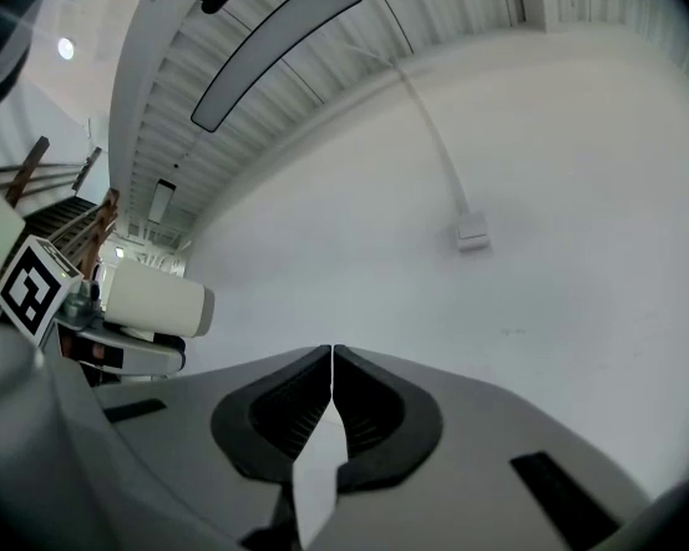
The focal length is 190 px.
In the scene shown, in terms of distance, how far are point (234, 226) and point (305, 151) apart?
30.72 inches

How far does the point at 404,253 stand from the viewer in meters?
0.53

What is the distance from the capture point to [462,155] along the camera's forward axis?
465 millimetres

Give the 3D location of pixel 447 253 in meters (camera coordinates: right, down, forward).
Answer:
(0.272, -0.054, 0.461)

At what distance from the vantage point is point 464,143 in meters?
0.47

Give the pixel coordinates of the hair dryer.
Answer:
(155,303)

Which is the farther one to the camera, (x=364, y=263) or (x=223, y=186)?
(x=223, y=186)

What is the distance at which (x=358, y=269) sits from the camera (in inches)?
23.86

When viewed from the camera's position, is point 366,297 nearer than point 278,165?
Yes

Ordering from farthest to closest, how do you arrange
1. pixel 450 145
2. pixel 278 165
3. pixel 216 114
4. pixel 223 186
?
pixel 223 186 > pixel 278 165 > pixel 216 114 > pixel 450 145

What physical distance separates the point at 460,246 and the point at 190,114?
193.6cm

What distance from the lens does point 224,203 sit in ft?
5.15

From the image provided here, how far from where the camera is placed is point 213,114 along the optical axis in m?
0.69

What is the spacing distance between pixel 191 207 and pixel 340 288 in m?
2.82

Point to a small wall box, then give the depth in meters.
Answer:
[475,237], 0.387 meters

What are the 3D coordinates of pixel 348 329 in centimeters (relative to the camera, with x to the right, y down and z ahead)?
(1.2, 17.0, 58.4)

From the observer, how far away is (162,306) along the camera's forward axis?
14.4 cm

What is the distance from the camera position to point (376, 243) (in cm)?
58.5

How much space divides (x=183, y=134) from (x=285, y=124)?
3.088 ft
